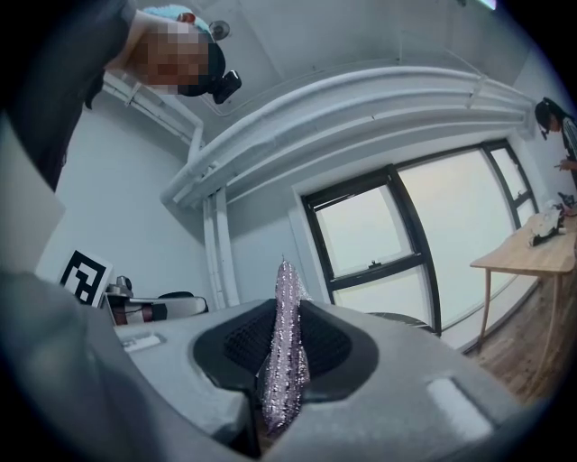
> Guess how far the spot at x=210, y=253 is from the lens. [cm] Digits only.
103.6
> Let me know the depth of the spot at x=331, y=297. [cm] Digits only.
109.7
> Depth estimate for the spot at x=404, y=160, please. [cm] Digits only.
99.6
